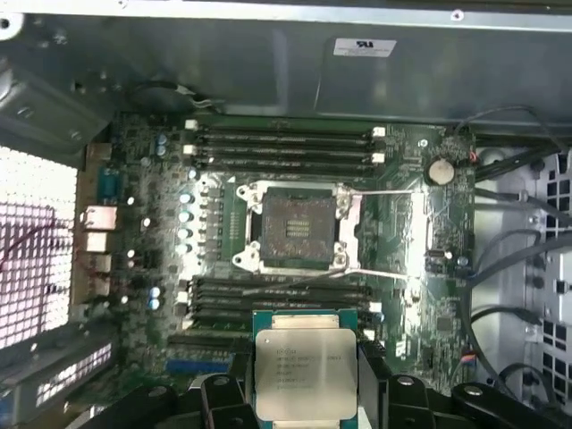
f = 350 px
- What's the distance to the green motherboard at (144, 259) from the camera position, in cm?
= 29.0
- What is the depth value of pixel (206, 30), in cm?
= 15.8
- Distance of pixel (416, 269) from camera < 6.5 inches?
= Nope.
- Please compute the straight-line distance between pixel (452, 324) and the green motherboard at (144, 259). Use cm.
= 25.7
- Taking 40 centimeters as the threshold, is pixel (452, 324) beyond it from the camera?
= Nope.
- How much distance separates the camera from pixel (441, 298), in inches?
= 11.3
